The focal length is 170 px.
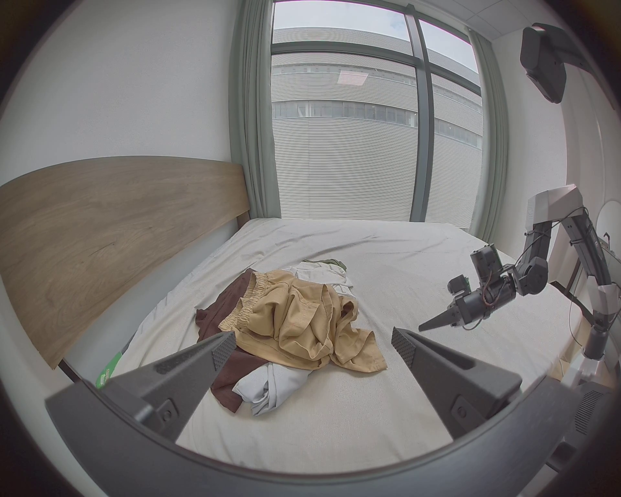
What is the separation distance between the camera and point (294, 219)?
1.382 metres

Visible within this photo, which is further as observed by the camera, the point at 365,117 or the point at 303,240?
the point at 365,117

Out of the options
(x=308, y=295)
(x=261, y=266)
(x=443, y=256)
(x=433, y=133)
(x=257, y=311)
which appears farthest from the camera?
(x=433, y=133)

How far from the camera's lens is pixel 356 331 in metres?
0.378

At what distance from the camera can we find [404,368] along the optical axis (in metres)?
0.282

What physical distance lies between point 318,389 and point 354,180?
149.3cm

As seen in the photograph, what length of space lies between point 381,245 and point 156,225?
1031mm

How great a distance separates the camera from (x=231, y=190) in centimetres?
106.0

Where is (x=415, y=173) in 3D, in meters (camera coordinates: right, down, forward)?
(1.014, -0.721, 1.366)

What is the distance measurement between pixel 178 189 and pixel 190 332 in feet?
1.898

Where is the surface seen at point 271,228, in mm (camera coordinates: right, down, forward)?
(-266, -133, 1122)

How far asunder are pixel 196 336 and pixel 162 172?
1.974 ft

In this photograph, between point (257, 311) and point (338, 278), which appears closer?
point (257, 311)

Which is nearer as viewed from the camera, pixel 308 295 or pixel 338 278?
pixel 308 295

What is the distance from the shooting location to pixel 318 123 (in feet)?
4.016

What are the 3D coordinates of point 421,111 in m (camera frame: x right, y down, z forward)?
(1.030, -1.266, 1.093)

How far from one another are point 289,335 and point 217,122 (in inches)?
53.18

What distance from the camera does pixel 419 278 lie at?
583mm

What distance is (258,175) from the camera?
1252mm

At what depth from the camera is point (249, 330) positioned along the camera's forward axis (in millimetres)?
301

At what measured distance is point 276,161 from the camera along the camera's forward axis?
1.348 m

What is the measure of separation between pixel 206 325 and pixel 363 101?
5.941 ft

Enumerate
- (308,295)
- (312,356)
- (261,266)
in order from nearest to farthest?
(312,356), (308,295), (261,266)
